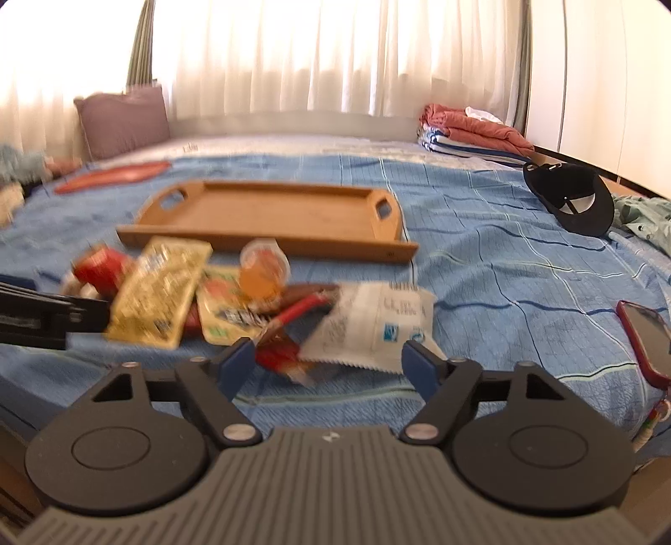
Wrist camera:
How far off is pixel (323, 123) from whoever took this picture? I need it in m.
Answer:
1.644
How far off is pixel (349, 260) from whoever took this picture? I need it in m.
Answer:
0.347
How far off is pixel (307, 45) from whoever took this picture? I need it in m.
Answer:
1.414
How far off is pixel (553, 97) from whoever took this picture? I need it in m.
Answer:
1.041
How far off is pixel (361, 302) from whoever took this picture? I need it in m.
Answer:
0.221
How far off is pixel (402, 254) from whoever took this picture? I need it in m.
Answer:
0.341
